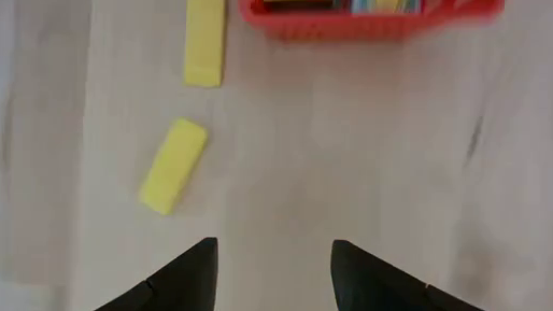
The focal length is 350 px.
Q1. To group a napkin with the yellow block seen at (179, 153), which side of the photo, right or left, should it be placed on?
Options: left | right
A1. left

Q2. If the yellow block seen at (179, 153) were moved to the opposite side of the gripper, would it then be to the left of the gripper from the camera's view?
Options: no | yes
A2. no

